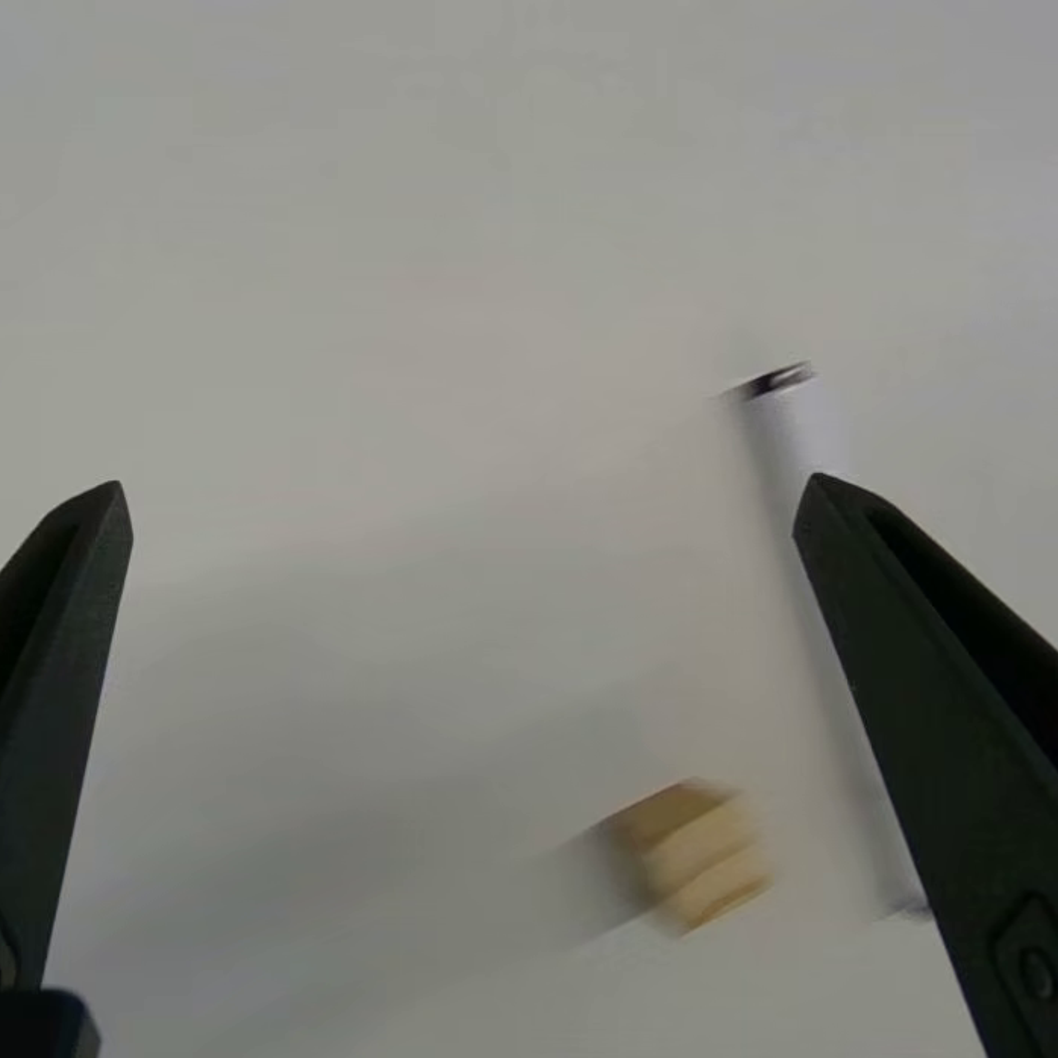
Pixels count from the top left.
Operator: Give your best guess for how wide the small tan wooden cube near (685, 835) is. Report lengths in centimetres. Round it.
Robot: 3 cm.
